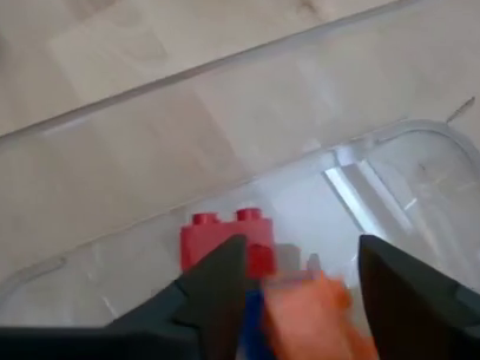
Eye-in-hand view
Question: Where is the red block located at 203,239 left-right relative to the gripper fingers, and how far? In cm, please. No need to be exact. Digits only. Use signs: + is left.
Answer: +3

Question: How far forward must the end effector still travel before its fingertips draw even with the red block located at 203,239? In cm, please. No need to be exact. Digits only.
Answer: 2

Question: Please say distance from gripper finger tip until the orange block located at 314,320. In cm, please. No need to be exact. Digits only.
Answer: 2

